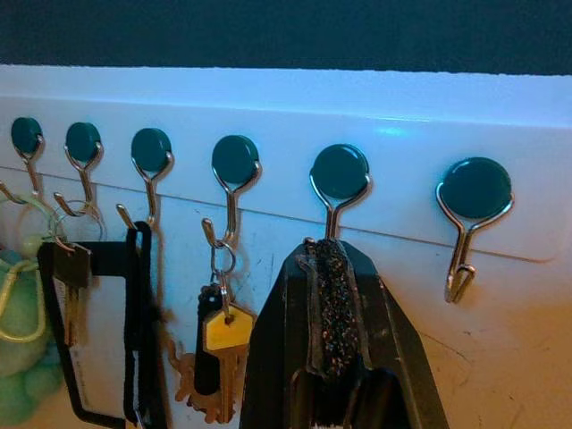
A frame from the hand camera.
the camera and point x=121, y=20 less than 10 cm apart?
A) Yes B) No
B
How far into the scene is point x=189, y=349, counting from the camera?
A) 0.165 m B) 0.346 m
A
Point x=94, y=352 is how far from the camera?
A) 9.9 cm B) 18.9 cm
B
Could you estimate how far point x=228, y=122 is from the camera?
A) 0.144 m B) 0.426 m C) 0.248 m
A
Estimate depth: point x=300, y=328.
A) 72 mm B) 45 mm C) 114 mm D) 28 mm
A
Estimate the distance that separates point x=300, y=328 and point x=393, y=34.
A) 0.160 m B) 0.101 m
B
